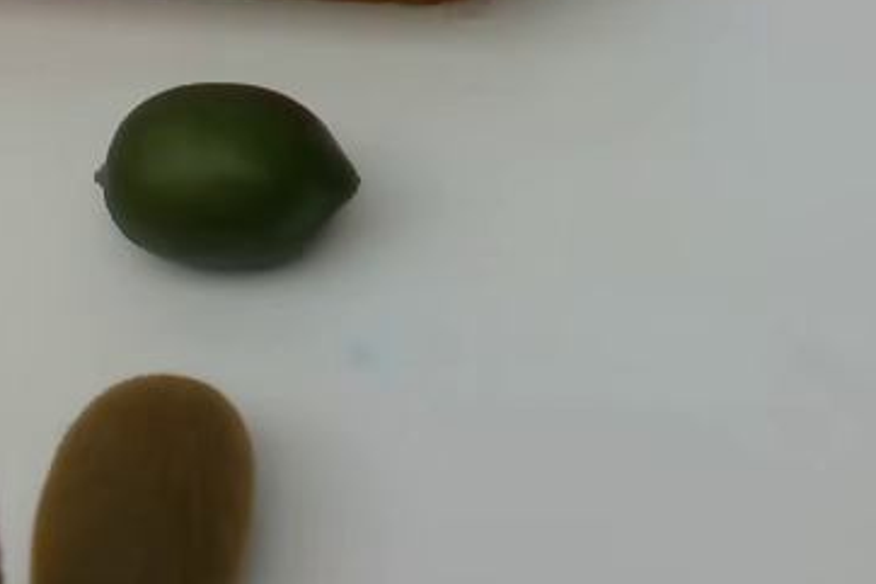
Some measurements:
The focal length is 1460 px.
Distance from the fingertips to the kiwi: 0.266 m.
